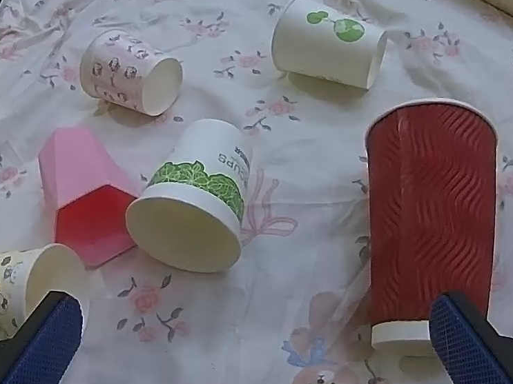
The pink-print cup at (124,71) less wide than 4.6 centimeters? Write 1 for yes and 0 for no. 0
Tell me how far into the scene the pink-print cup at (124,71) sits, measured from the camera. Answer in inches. ~13.0 inches.
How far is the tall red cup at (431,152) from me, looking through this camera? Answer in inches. ~8.3 inches.
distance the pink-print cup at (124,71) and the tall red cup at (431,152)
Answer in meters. ~0.244 meters.
